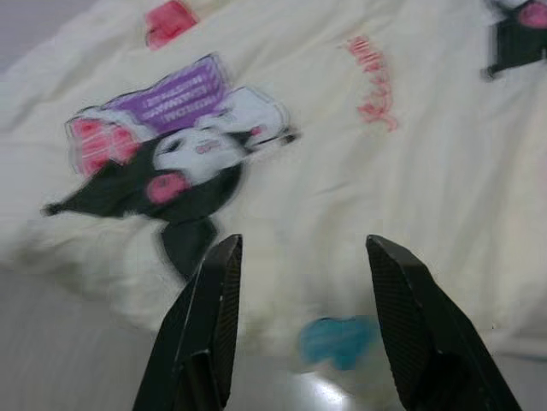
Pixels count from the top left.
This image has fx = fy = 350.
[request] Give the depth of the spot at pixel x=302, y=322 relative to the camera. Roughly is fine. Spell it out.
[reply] thirty-two centimetres
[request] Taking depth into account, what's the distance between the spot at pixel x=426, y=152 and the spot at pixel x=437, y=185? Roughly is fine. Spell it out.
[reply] four centimetres
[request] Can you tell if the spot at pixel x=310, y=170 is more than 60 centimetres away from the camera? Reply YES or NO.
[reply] NO
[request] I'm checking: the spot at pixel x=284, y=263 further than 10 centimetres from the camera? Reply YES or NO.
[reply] YES
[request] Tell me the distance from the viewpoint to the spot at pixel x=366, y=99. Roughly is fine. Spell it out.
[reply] thirty-six centimetres
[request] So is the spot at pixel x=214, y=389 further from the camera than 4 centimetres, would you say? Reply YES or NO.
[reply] YES
